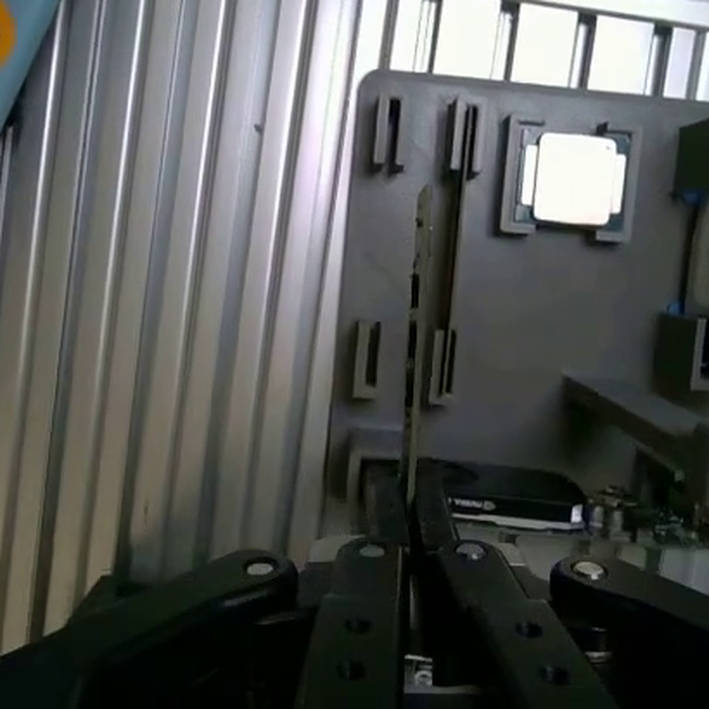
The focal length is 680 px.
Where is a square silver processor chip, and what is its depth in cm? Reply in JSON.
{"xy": [574, 173], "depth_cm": 32.3}
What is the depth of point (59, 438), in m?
0.35
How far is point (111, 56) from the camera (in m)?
0.34
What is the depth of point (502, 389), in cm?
34.0
